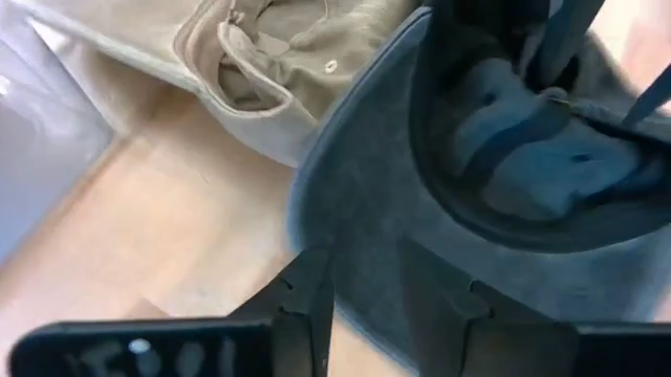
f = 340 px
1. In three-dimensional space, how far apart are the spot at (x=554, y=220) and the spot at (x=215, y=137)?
0.195 m
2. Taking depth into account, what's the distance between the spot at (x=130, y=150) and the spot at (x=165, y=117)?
0.027 m
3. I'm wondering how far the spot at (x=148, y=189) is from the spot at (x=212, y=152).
0.039 m
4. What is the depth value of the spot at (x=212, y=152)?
0.195 m
